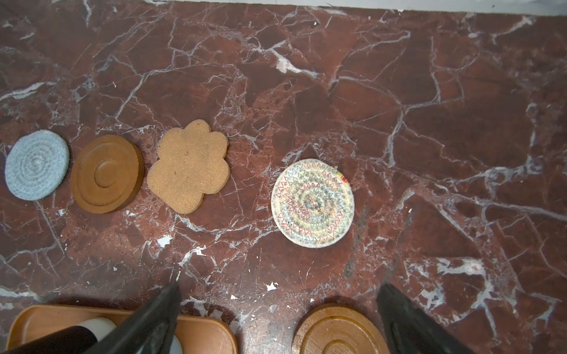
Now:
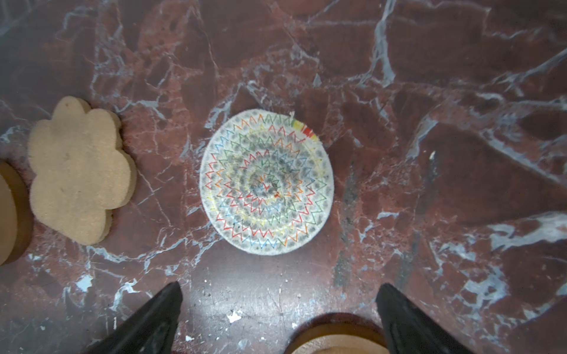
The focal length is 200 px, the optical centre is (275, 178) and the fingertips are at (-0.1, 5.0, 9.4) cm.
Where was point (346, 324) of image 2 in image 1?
[346, 305]
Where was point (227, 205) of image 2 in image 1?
[287, 209]
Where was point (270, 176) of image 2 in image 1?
[317, 198]
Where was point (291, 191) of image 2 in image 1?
[328, 210]
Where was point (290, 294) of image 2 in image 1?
[313, 277]
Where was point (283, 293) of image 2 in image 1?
[309, 275]
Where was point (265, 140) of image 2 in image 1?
[318, 178]
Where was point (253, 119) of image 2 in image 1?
[314, 164]
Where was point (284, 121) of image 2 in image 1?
[331, 170]
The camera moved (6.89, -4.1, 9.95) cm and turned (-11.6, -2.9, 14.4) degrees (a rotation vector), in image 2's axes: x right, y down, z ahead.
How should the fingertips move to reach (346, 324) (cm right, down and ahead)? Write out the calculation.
In image 1: (346, 305)
Lens distortion: small
Without the rotation = (346, 305) rotated by (11.6, 2.9, -14.4) degrees = (373, 236)
Disparity in y = 236 - 324 = -88 px
Pixels from centre = 236 - 178 = 58 px
Depth = (focal length * move down - pixels from centre * move ahead) / disparity = (200 * (-4.1) - 58 * 9.95) / (-88) = (-820 - 577.1) / (-88) = -1397.1 / (-88) = 15.9 cm
Right of the camera: about 5.6 cm
Down from the camera: about 10.9 cm
Offset = (right, down, depth) - fingertips = (5.6, 10.9, 15.9) - (-0.1, 5.0, 9.4) = (5.7, 5.9, 6.5) cm
Would closing now pinch that exact spot? no
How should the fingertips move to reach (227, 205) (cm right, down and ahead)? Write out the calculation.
In image 1: (287, 209)
Lens distortion: small
Without the rotation = (287, 209) rotated by (11.6, 2.9, -14.4) degrees = (299, 164)
Disparity in x = 299 - 227 = 72 px
Pixels from centre = 299 - 275 = 24 px
Depth = (focal length * move right - pixels from centre * move ahead) / disparity = (200 * 6.89 - 24 * 9.95) / 72 = (1378 - 238.8) / 72 = 1139.2 / 72 = 15.8 cm
Right of the camera = (x - centre x) * depth / focal length = (227 - 275) * 15.8 / 200 = -3.8 cm
Down from the camera = (y - centre y) * depth / focal length = (205 - 178) * 15.8 / 200 = 2.1 cm
Offset = (right, down, depth) - fingertips = (-3.8, 2.1, 15.8) - (-0.1, 5.0, 9.4) = (-3.7, -2.9, 6.4) cm
Would closing now pinch that exact spot? no
